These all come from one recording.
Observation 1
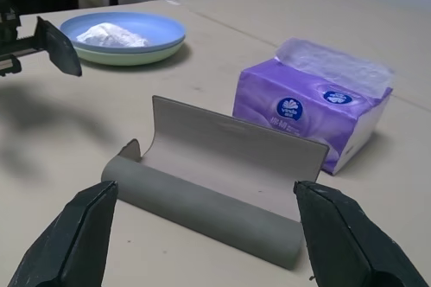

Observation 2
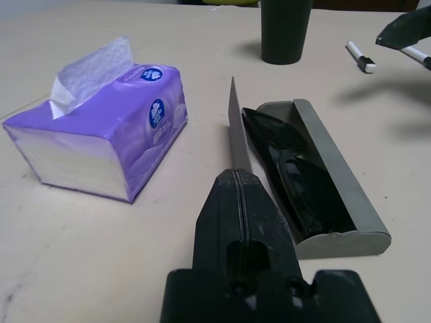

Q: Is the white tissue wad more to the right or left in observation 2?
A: left
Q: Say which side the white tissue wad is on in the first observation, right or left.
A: left
